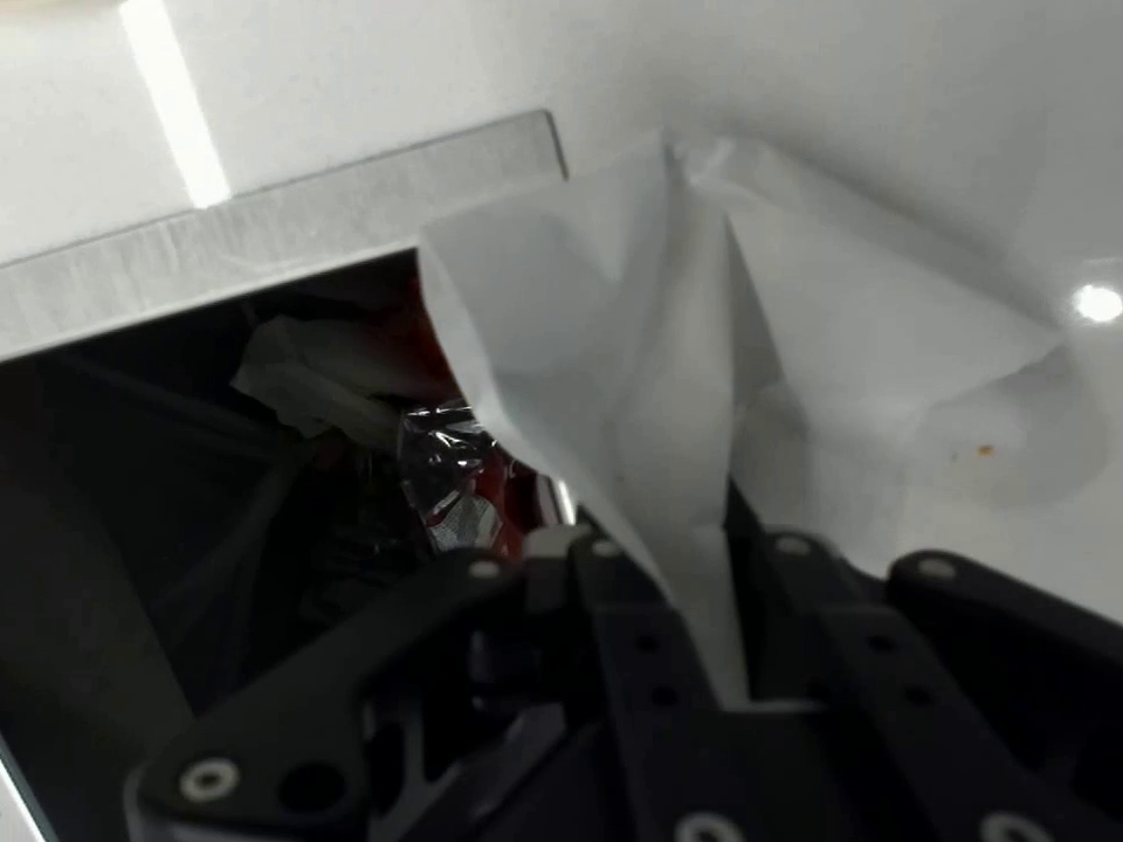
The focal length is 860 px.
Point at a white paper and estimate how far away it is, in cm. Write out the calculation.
Pixel: (704, 323)
Edges: (564, 480), (864, 200)
Span in pixels = sqrt((864 - 564)**2 + (480 - 200)**2) = 410 px
Physical span ~ 7.6 cm
Distance = focal length * physical span / span in pixels = 860 * 7.6 / 410 = 15.9 cm
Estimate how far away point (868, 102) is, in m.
0.156
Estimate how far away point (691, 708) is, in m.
0.087
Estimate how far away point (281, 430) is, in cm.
57.5
